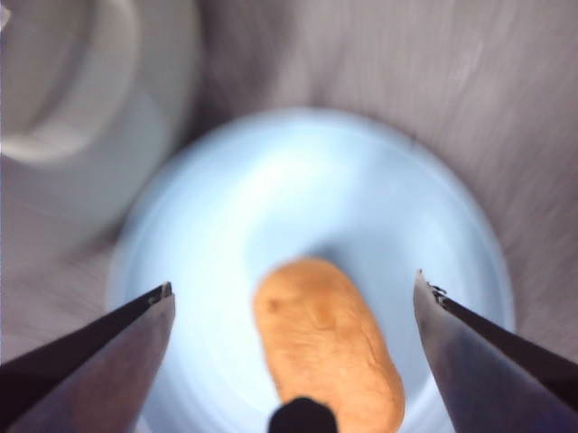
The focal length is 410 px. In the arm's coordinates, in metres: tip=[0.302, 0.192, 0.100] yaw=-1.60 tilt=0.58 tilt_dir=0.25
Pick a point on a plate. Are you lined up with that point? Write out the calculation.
Plate: at (284, 185)
Where the gripper would land: (311, 293)
Error right in the image ≈ -0.022 m
Error up in the image ≈ 0.059 m
Image right, in the arm's axes = (cos(yaw), sin(yaw)) = (cos(-1.60), sin(-1.60)) = (-0.029, -1.000)
Image up, in the arm's axes = (-sin(yaw), cos(yaw)) = (1.000, -0.029)
Move = error right * image right + error up * image up = -0.022 * (-0.029, -1.000) + 0.059 * (1.000, -0.029) = (0.060, 0.020) m
Goal = tip + move = (0.302, 0.192) + (0.060, 0.020) = (0.362, 0.212) m
Length of the move = sqrt(0.060^2 + 0.020^2) = 0.063 m
Lined up (within 0.02 m)? 0.063 >= 0.02, so no
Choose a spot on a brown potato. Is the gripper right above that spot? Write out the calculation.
Brown potato: at (326, 351)
Where the gripper would land: (311, 293)
Error right in the image ≈ 0.007 m
Error up in the image ≈ -0.023 m
Image right, in the arm's axes = (cos(yaw), sin(yaw)) = (cos(-1.60), sin(-1.60)) = (-0.029, -1.000)
Image up, in the arm's axes = (-sin(yaw), cos(yaw)) = (1.000, -0.029)
Move = error right * image right + error up * image up = 0.007 * (-0.029, -1.000) + (-0.023) * (1.000, -0.029) = (-0.023, -0.006) m
Goal = tip + move = (0.302, 0.192) + (-0.023, -0.006) = (0.279, 0.186) m
Length of the move = sqrt((-0.023)^2 + (-0.006)^2) = 0.024 m
Lined up (within 0.02 m)? 0.024 >= 0.02, so no
